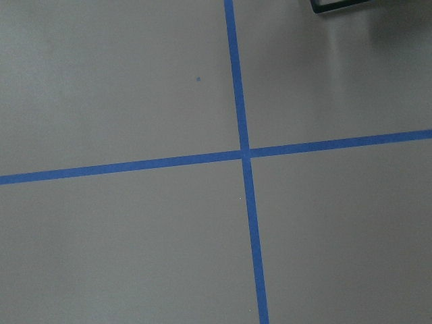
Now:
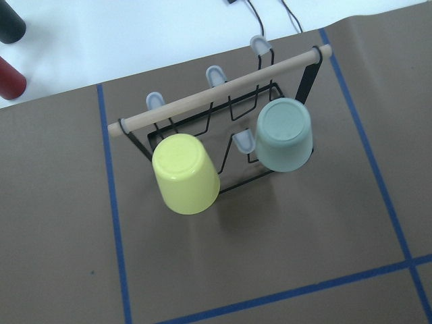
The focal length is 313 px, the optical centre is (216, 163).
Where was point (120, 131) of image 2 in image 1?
out of view
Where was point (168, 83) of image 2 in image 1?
out of view
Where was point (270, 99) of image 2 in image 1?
out of view
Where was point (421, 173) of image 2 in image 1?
out of view
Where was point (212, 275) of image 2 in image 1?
[354, 98]
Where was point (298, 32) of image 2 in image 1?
out of view
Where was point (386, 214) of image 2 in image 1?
out of view
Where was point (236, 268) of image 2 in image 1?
[385, 93]
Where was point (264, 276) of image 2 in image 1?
[419, 106]
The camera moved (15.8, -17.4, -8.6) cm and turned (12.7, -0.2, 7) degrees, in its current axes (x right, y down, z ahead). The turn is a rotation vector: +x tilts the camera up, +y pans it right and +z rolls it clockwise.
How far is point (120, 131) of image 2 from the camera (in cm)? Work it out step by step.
Match in image 1: out of view, so can't triangulate
Depth by eye: about 32.7 cm
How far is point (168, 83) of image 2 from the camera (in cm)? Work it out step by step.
Match in image 1: out of view, so can't triangulate
Depth by eye: about 54.0 cm
